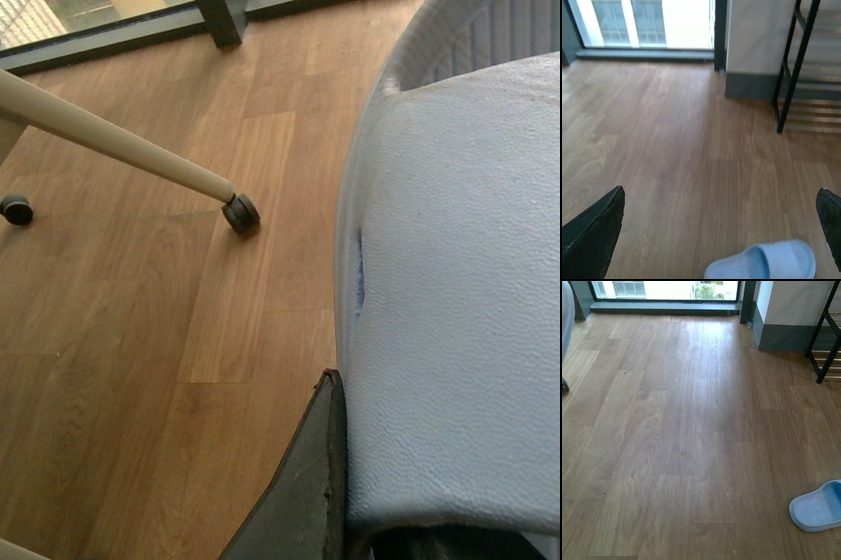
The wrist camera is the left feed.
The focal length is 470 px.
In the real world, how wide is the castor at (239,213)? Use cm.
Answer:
4.5 cm.
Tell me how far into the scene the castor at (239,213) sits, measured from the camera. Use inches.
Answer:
27.3 in.
